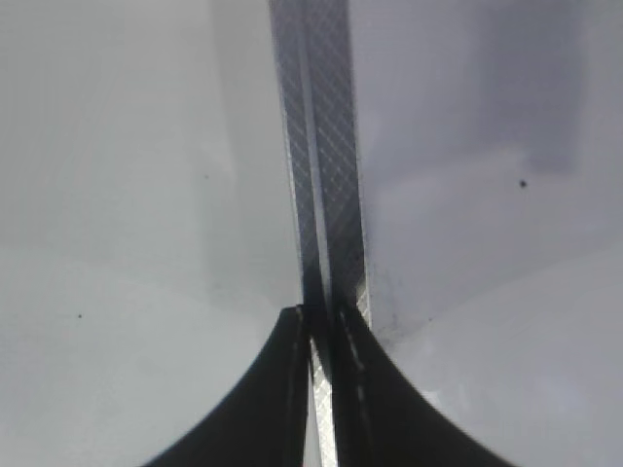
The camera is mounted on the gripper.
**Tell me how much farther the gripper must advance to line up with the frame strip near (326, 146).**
0.018 metres

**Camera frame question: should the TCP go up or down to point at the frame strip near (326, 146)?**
up

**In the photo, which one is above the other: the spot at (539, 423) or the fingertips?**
the fingertips

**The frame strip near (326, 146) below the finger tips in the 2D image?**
no

